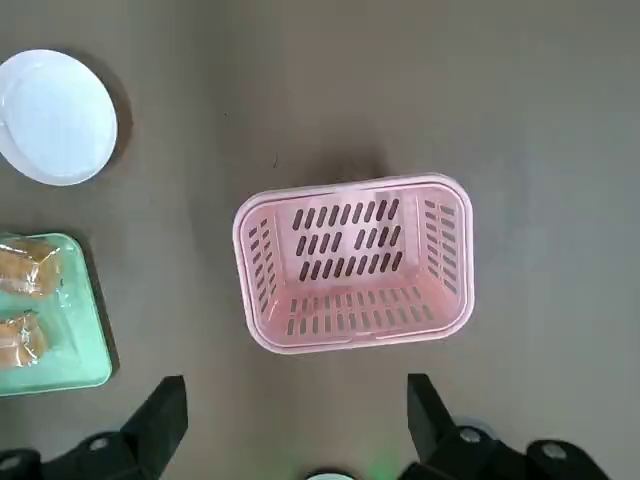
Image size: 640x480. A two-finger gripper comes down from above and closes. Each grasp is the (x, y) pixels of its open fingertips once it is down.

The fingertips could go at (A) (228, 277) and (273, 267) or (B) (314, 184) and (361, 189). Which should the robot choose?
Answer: A

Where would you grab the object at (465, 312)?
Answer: [[332, 164], [342, 210]]

